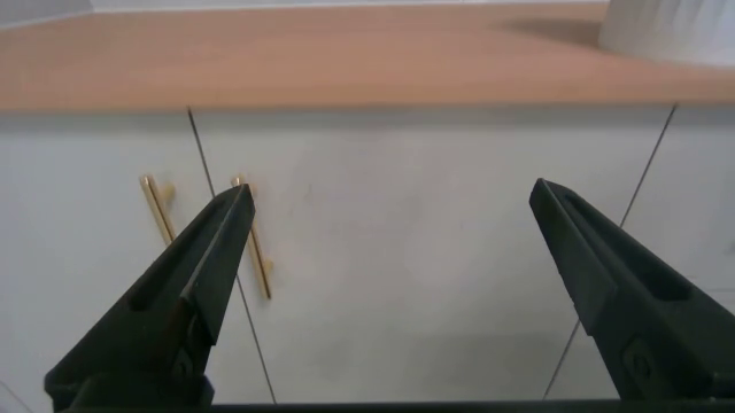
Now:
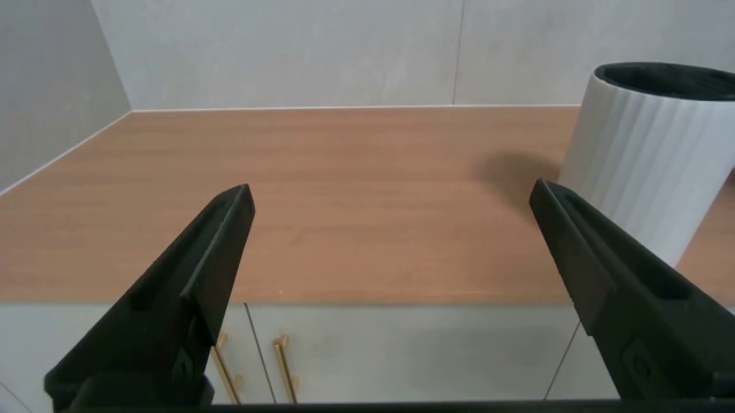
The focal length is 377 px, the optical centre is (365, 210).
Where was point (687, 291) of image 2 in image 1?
on the gripper
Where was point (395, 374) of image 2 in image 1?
[403, 247]
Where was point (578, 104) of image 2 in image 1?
[606, 6]
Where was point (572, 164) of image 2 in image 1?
out of view
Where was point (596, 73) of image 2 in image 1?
out of view
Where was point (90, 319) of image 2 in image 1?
out of view
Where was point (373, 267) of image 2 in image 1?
[372, 66]
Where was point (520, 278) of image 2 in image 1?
[580, 69]
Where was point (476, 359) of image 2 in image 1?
[511, 219]
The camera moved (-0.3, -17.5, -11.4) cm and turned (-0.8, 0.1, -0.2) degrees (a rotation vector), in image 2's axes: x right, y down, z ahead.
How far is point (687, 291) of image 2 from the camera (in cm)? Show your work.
Same point in image 1: it moves with the camera, so can't triangulate
Depth by eye ≈ 8.0 cm
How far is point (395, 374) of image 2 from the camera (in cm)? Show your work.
Same point in image 1: (403, 247)
Lens distortion: small
With the camera's turn undone = (403, 247) rotated by (0.8, -0.1, 0.2) degrees = (402, 242)
Parallax in y = 242 − 374 = -132 px
Pixels from centre = 242 − 210 = 32 px
Depth = (focal length × move down − pixels from centre × move ahead) ÷ parallax = (377 × (-17.5) − 32 × (-11.4)) ÷ (-132) = (-6597.5 − (-364.8)) ÷ (-132) = -6232.7 ÷ (-132) = 47.2 cm
